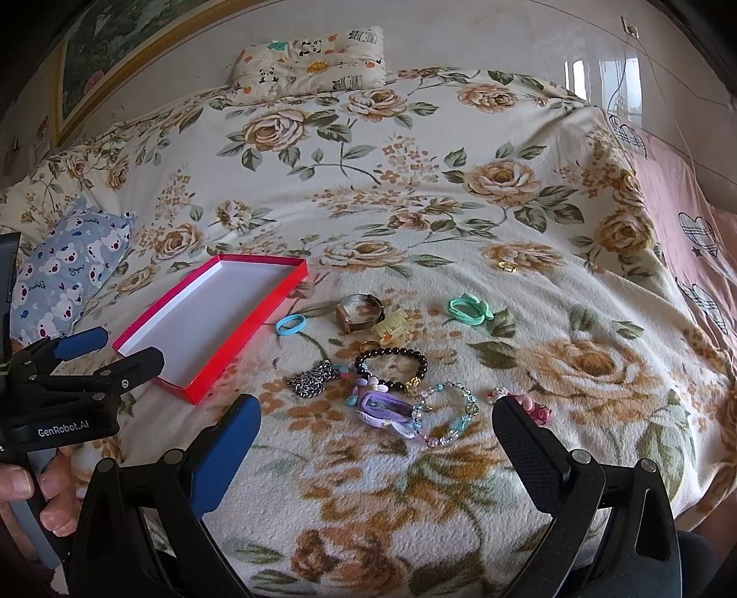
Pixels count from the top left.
1. In this image, is the spot at pixel <461, 138> over 55 inches away from the camera? Write 1 for yes and 0 for no.
0
2. Tell me the distance from the camera to the spot at pixel <592, 207>. [inches] Just the number.
18.4
3. If I drew a straight line from the spot at pixel <461, 138> to the spot at pixel <317, 328>, how long would it be in inches? Just the number.
23.1
4. Let me know the depth of the spot at pixel <262, 467>. [inches] Just the number.
7.5
